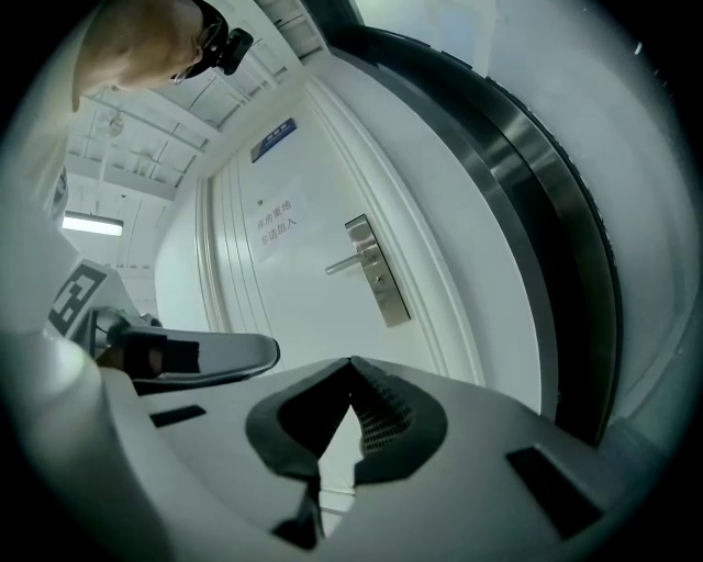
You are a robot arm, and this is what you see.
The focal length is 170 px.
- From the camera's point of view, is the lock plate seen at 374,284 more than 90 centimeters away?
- nope
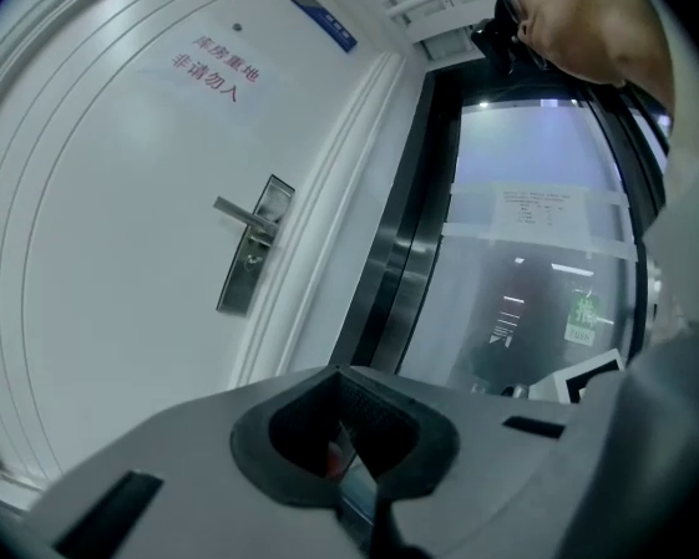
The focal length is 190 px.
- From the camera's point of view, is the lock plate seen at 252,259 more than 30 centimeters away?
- yep
